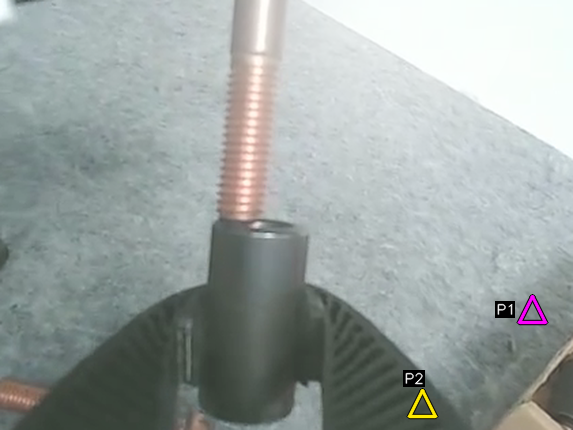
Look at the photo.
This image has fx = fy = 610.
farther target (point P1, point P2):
Point P1.
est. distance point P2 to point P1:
244 mm.
